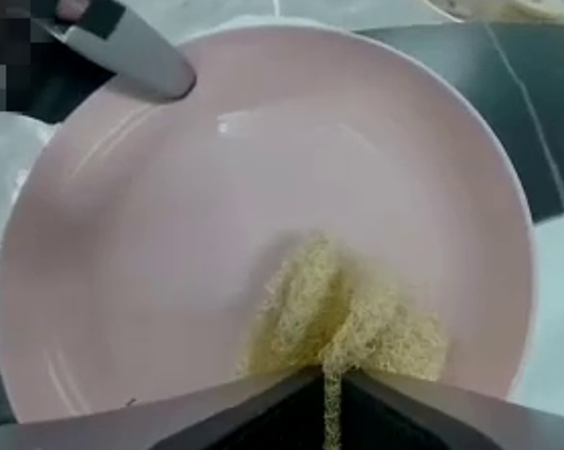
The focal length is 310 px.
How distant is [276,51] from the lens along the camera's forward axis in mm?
151

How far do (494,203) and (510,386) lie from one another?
7.5 centimetres

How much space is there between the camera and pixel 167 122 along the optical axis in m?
0.166

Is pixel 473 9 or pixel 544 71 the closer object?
pixel 544 71

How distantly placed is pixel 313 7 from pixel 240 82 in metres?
1.630

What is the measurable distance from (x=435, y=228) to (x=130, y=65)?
157 mm

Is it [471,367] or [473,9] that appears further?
[473,9]

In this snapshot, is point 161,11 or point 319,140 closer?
point 319,140

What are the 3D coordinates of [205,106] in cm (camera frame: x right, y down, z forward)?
(-4.4, -6.5, 16.6)

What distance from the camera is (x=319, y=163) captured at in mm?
139

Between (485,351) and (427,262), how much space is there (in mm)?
41

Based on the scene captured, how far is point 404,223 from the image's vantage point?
11.9 centimetres

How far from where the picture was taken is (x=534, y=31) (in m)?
0.177

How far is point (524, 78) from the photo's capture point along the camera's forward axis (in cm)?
15.9

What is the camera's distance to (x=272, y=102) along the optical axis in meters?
0.165

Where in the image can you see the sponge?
(331, 313)

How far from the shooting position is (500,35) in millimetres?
179

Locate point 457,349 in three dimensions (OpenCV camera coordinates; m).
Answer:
(0.064, 0.048, 0.099)
